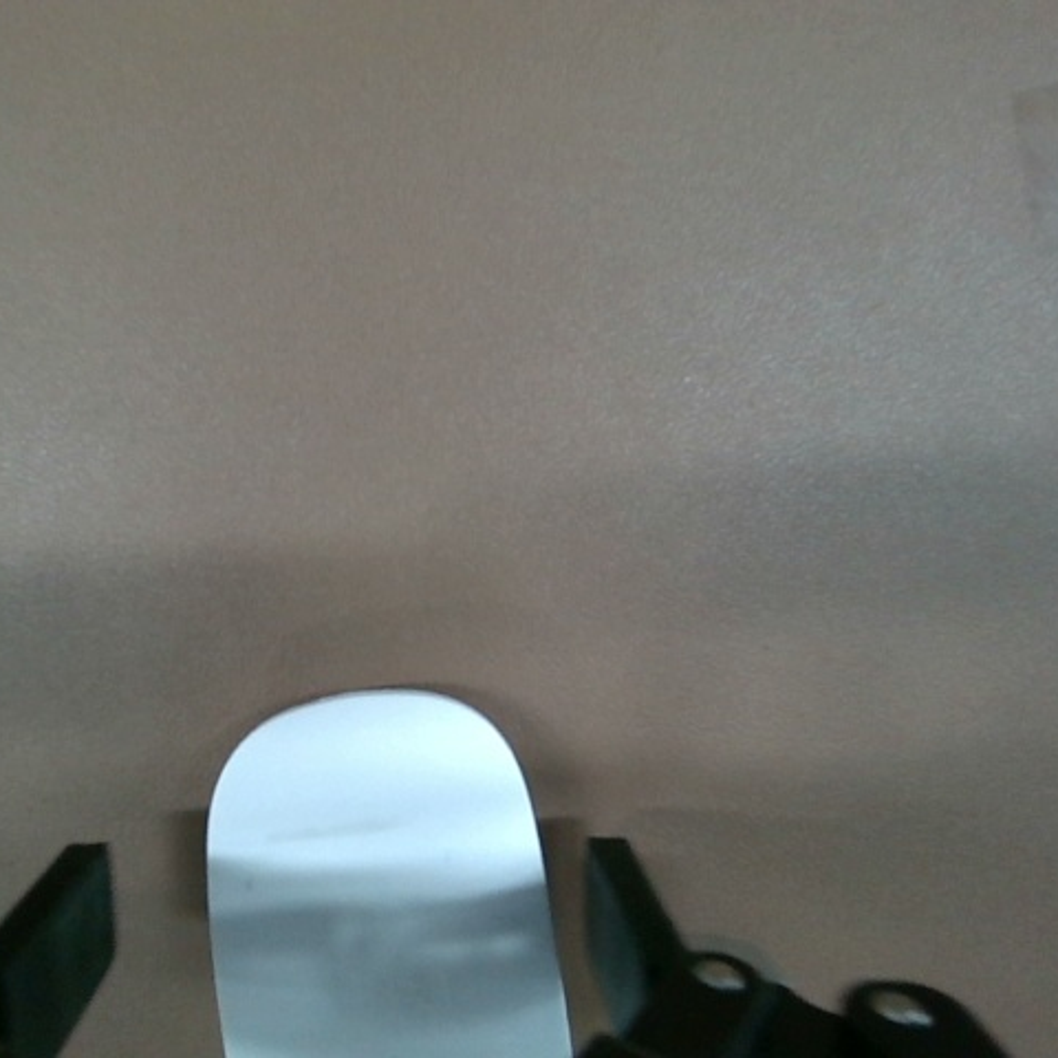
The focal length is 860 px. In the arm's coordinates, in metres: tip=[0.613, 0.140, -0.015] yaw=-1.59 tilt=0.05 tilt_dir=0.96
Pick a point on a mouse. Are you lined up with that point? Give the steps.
Mouse: at (382, 884)
Going straight down, the gripper lands at: (352, 861)
Offset right in the picture ~ 0.006 m
Offset up in the picture ~ 0.001 m
Picture right, in the arm's axes = (cos(yaw), sin(yaw)) = (cos(-1.59), sin(-1.59)) = (-0.019, -1.000)
Picture up, in the arm's axes = (-sin(yaw), cos(yaw)) = (1.000, -0.019)
Move = offset right * picture right + offset up * picture up = 0.006 * (-0.019, -1.000) + 0.001 * (1.000, -0.019) = (0.001, -0.006) m
Target = tip + move = (0.613, 0.140) + (0.001, -0.006) = (0.614, 0.134) m
Length of the move = sqrt(0.001**2 + (-0.006)**2) = 0.006 m
Lined up (within 0.02 m)? 0.006 < 0.02, so yes
